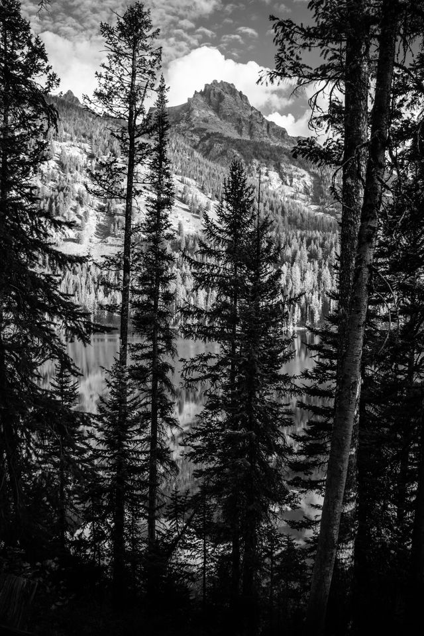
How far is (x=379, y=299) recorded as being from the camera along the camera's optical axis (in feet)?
32.6

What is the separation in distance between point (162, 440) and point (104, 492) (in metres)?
3.19

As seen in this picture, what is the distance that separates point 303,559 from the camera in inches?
438

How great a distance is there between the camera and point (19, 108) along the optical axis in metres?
7.14

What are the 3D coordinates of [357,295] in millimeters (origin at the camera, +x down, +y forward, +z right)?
(-330, 4789, 2103)

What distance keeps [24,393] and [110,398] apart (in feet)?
14.3

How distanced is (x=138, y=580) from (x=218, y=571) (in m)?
2.66

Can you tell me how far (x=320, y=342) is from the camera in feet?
38.7

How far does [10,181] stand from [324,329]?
31.0ft

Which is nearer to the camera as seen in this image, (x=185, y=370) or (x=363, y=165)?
(x=363, y=165)

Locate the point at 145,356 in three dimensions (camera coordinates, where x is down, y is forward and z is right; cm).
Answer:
(140, 1198, -241)

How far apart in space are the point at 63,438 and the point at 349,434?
5.06 meters

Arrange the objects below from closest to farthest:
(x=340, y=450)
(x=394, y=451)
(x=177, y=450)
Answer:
(x=340, y=450) < (x=394, y=451) < (x=177, y=450)

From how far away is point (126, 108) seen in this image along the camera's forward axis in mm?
10359

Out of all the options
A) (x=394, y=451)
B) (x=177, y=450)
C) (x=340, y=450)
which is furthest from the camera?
(x=177, y=450)

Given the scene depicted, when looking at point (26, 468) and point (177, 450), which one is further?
point (177, 450)

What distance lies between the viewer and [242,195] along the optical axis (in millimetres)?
11734

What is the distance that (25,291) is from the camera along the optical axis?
6.20 m

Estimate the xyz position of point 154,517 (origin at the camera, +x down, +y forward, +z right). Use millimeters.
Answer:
(6271, 10398, -1799)

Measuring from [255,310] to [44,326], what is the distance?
5.18 metres

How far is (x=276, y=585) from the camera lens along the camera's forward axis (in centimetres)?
1309

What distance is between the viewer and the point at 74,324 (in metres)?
7.29

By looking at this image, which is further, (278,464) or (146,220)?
(146,220)
